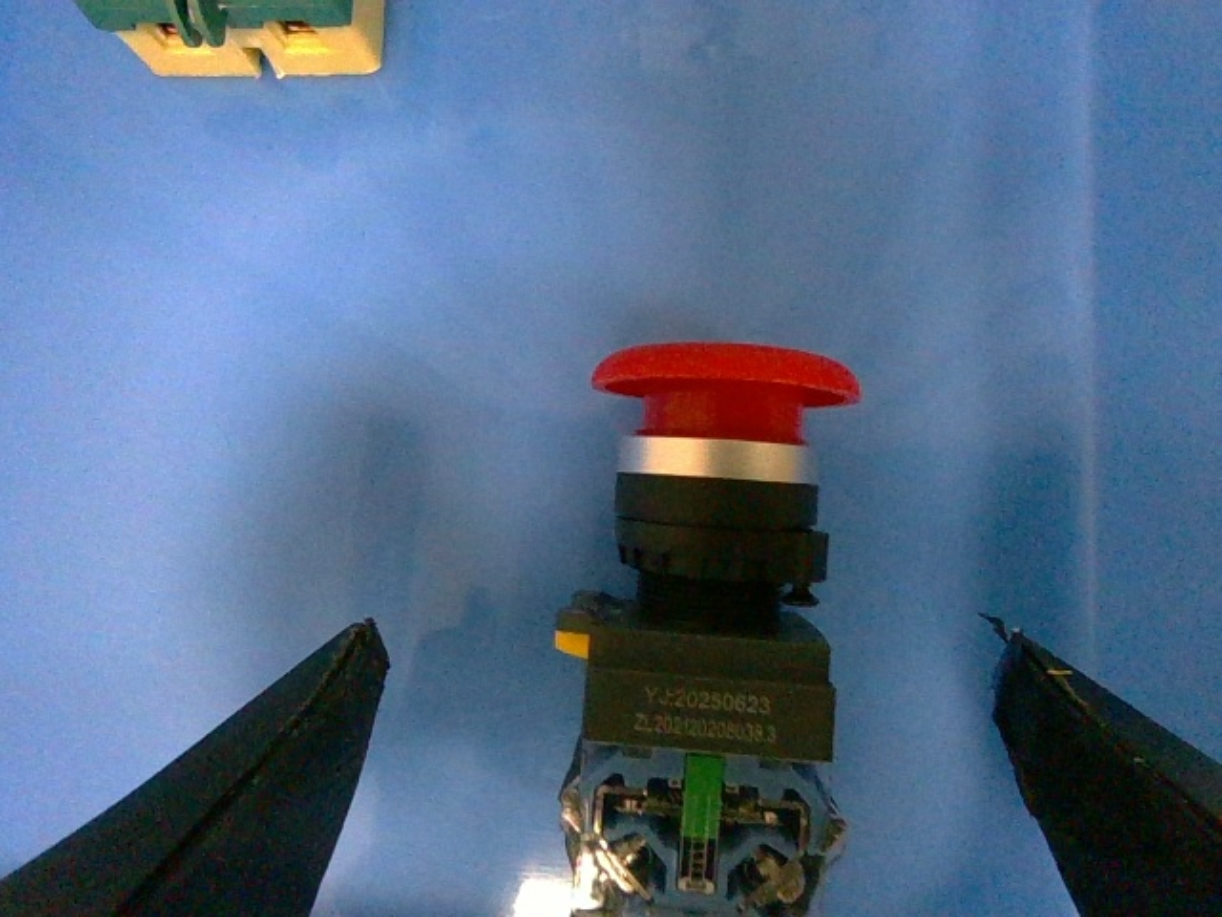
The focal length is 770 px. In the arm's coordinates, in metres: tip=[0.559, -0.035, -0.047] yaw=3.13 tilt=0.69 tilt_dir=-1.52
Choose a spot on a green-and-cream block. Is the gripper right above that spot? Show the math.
Green-and-cream block: pixel (239, 29)
Spot straight below the gripper: (677, 630)
Error right in the image ≈ -0.074 m
Error up in the image ≈ 0.097 m
Image right, in the arm's axes = (cos(yaw), sin(yaw)) = (cos(3.13), sin(3.13)) = (-1.000, 0.012)
Image up, in the arm's axes = (-sin(yaw), cos(yaw)) = (-0.012, -1.000)
Move = error right × image right + error up × image up = -0.074 × (-1.000, 0.012) + 0.097 × (-0.012, -1.000) = (0.073, -0.098) m
Target = tip + move = (0.559, -0.035) + (0.073, -0.098) = (0.632, -0.133) m
Distance to move = √(0.073² + (-0.098)²) = 0.122 m
Lined up (within 0.02 m)? 0.122 ≥ 0.02, so no
